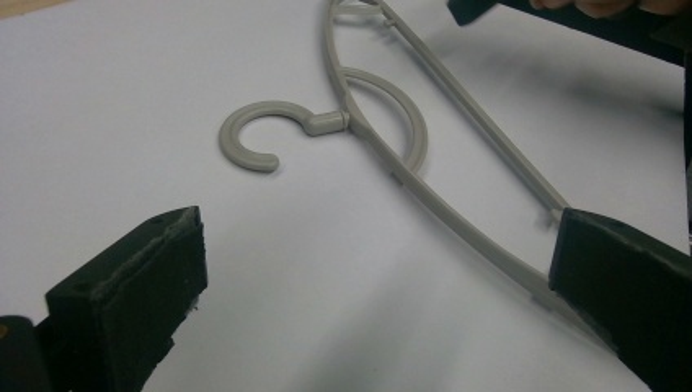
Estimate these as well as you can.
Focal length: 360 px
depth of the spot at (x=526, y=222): 22.5cm.
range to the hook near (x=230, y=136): 23.7cm.
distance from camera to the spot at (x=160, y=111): 24.7cm.
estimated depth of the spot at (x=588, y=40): 40.1cm.
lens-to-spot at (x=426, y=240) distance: 20.7cm.
